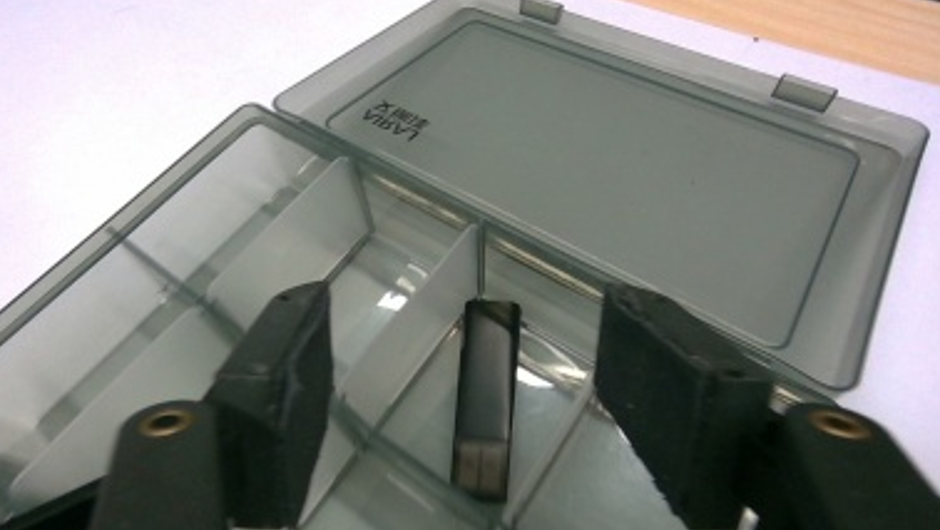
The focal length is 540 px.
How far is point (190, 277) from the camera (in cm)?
20.1
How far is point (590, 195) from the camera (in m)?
0.20
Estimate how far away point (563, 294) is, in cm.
18.3
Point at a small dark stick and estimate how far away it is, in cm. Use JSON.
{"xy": [486, 404], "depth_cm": 15.6}
